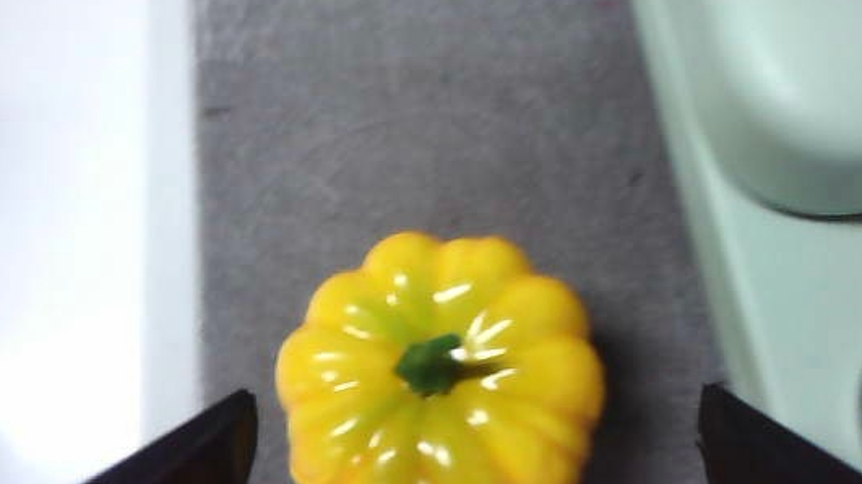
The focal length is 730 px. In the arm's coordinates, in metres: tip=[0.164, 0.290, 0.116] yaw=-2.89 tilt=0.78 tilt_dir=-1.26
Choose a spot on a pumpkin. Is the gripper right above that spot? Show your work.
Pumpkin: at (440, 393)
Going straight down, the gripper lands at: (490, 442)
Gap right in the image ≈ -0.012 m
Gap up in the image ≈ 0.011 m
Image right, in the arm's axes = (cos(yaw), sin(yaw)) = (cos(-2.89), sin(-2.89)) = (-0.969, -0.249)
Image up, in the arm's axes = (-sin(yaw), cos(yaw)) = (0.249, -0.969)
Move = gap right × image right + gap up × image up = -0.012 × (-0.969, -0.249) + 0.011 × (0.249, -0.969) = (0.014, -0.008) m
Goal = tip + move = (0.164, 0.290) + (0.014, -0.008) = (0.178, 0.282) m
Length of the move = √(0.014² + (-0.008)²) = 0.016 m
Lined up (within 0.02 m)? 0.016 < 0.02, so yes
